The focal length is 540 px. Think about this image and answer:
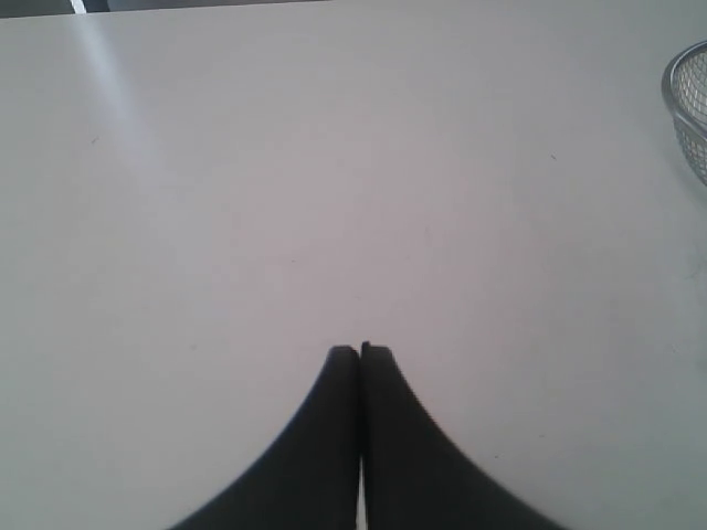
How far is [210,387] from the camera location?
26.2 cm

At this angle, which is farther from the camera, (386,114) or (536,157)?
(386,114)

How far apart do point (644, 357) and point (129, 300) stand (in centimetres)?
27.1

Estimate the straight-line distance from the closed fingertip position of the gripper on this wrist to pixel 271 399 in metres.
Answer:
0.147

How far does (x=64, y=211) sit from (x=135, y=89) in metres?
0.190

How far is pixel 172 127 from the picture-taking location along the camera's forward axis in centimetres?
46.2

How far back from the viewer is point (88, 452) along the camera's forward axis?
0.240 meters

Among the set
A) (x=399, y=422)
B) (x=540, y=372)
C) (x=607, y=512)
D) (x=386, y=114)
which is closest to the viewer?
(x=399, y=422)

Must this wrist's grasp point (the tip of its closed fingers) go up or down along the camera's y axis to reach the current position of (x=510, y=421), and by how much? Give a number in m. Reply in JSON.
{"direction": "down", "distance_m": 0.048}

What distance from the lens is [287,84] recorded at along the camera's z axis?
1.692 feet

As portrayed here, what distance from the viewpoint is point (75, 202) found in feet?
1.266

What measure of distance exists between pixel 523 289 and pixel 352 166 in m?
0.162

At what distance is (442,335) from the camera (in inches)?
10.98

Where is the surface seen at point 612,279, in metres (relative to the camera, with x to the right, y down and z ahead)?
(0.144, 0.022, 0.303)

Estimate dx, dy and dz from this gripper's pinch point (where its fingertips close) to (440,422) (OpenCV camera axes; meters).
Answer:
(0.038, 0.049, 0.123)

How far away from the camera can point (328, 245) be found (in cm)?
33.6

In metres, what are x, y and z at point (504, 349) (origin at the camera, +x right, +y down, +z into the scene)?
(0.076, 0.054, 0.271)

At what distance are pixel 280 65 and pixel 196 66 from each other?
8.6 centimetres

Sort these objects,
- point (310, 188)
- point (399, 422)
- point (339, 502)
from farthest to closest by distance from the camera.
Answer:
point (310, 188) → point (399, 422) → point (339, 502)

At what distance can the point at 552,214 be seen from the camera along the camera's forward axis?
348mm

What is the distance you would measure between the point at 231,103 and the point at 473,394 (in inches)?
13.80

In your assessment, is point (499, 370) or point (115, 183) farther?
point (115, 183)

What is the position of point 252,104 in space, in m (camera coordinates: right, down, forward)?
(-0.089, -0.122, 0.488)

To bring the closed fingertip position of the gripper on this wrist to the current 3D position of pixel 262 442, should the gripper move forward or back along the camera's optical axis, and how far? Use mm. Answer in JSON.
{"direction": "forward", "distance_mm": 120}

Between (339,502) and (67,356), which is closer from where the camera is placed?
(339,502)

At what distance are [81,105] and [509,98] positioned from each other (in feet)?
1.261

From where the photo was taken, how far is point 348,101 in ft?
1.586
